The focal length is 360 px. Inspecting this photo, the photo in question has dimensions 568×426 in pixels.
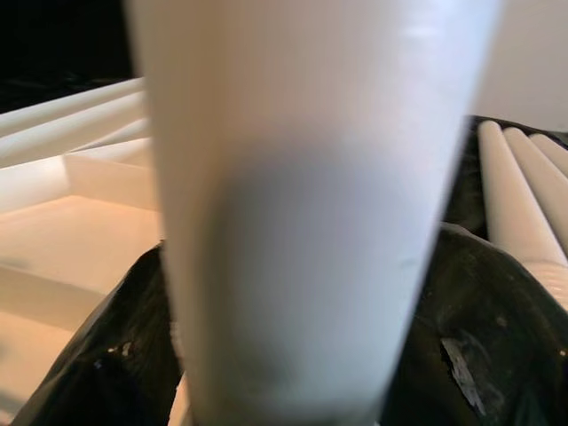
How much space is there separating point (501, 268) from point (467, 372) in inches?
0.76

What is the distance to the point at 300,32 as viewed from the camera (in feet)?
0.18

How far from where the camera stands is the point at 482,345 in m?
0.06

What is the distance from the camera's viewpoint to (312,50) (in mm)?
58

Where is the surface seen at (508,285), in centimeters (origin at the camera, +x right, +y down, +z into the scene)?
(3.9, 1.3, 6.1)

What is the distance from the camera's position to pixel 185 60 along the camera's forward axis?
6.4 cm

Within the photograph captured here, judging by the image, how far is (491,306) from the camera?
61 mm

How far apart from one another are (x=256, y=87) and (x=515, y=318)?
0.06 m

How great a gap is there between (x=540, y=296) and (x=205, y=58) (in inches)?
2.78

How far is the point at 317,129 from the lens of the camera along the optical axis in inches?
2.40

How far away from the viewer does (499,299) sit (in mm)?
61

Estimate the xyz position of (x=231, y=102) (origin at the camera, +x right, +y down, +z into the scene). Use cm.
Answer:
(-0.9, -1.8, 6.1)

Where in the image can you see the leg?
(302, 203)

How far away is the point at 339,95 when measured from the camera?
0.202 ft
